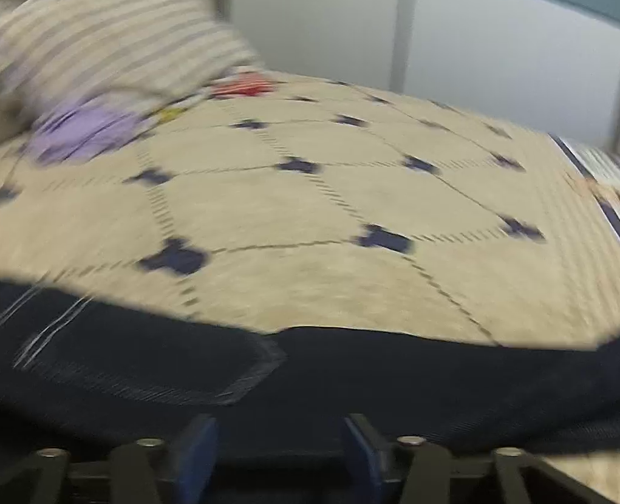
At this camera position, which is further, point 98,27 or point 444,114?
point 444,114

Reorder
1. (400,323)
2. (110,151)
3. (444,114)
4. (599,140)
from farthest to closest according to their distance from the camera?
(599,140)
(444,114)
(110,151)
(400,323)

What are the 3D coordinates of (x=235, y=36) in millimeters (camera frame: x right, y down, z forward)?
(-182, -564, 1071)

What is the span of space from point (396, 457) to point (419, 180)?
1.861 feet

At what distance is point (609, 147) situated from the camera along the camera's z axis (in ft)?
4.577

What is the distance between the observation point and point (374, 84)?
1.631 meters

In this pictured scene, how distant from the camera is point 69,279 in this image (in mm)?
343

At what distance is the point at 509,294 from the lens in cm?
38.7

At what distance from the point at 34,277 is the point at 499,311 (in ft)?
1.319

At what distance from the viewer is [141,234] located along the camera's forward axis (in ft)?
1.361

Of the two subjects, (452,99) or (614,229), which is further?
(452,99)

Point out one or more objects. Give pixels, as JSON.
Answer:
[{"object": "jeans", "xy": [345, 381]}]

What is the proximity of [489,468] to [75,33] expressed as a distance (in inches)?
34.12

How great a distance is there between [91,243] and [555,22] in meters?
1.608

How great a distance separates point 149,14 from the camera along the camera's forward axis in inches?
32.39

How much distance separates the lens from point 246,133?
73.2cm

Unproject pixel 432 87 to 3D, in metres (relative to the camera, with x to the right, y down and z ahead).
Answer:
(0.451, -0.614, 1.556)

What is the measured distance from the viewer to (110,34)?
2.368 feet
